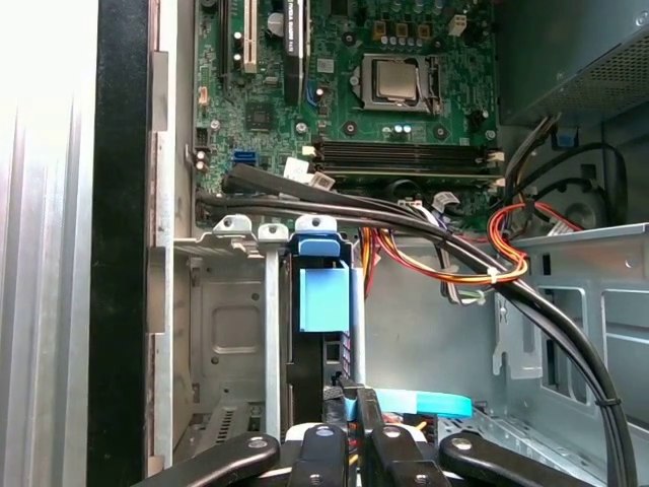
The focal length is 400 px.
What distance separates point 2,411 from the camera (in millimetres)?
290

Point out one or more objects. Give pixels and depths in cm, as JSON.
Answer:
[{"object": "disk", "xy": [322, 298], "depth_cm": 16.5}, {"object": "board", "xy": [385, 152], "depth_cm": 31.2}, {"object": "cage", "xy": [228, 305], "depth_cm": 31.1}]

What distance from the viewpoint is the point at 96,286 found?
0.138 meters

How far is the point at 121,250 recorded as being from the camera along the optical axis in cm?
14.0

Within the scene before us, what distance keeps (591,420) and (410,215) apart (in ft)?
0.536

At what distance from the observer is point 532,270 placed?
0.290 m

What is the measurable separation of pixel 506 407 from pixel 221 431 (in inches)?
8.89

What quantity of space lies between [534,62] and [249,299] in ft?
0.921

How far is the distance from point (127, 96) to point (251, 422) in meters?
0.211

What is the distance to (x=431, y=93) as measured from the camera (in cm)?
32.5

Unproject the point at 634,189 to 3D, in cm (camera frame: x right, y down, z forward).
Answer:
(25.3, -4.9, 32.4)

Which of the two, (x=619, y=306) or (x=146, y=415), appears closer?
(x=146, y=415)

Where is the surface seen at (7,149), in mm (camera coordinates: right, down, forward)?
(-243, -76, 303)

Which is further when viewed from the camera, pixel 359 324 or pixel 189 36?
pixel 189 36

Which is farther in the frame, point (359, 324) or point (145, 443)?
point (359, 324)

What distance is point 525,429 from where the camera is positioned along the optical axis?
290mm

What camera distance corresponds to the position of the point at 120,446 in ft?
0.447

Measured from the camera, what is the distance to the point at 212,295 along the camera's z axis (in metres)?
0.310
